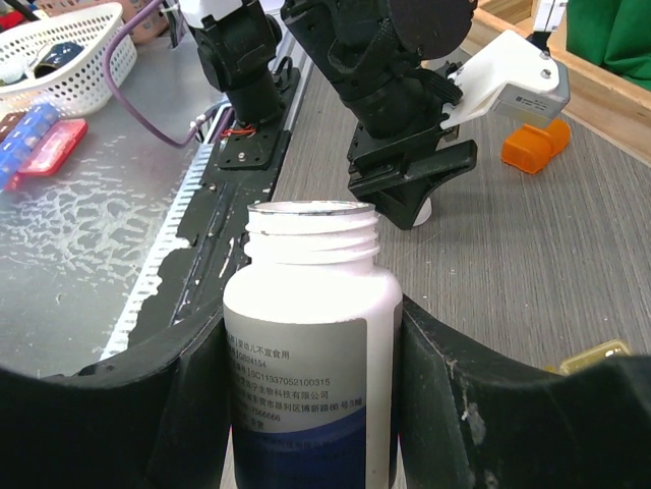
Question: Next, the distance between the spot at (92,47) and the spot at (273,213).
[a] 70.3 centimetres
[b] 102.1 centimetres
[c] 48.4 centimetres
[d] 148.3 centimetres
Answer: [a]

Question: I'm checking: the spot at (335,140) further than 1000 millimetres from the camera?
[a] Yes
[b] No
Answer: [b]

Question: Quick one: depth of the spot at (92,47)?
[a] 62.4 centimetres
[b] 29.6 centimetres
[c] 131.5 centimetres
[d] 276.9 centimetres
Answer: [a]

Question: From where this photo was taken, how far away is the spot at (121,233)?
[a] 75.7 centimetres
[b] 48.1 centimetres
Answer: [b]

